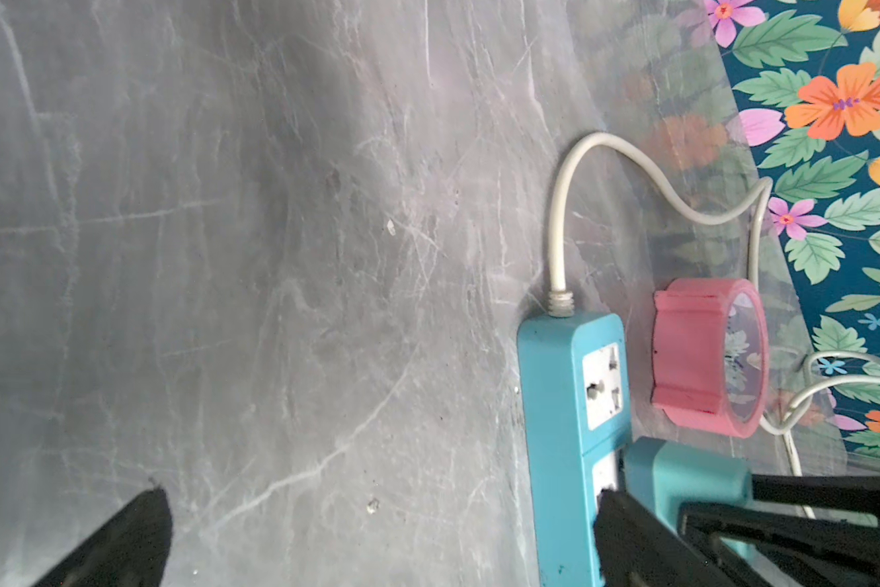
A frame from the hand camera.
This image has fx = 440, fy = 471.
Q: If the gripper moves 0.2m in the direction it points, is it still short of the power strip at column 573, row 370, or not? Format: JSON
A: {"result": false}
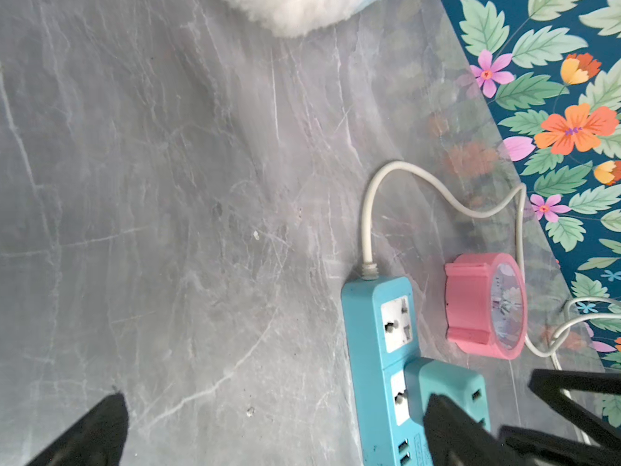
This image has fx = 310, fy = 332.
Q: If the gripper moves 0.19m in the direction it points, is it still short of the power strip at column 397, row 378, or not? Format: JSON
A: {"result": false}
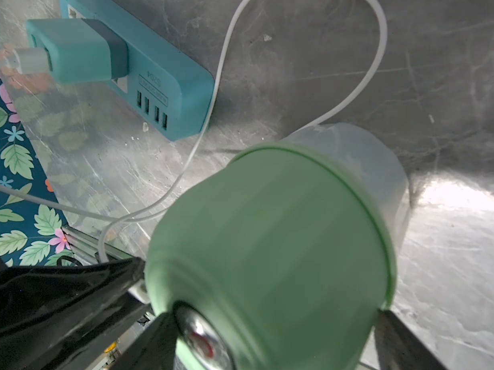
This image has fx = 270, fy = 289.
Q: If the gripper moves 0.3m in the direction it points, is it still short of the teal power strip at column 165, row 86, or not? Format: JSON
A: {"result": false}
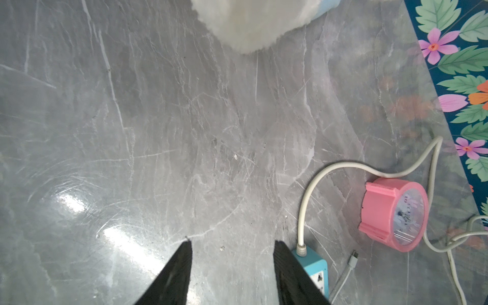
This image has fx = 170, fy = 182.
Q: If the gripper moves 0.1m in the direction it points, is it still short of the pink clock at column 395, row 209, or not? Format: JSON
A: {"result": true}
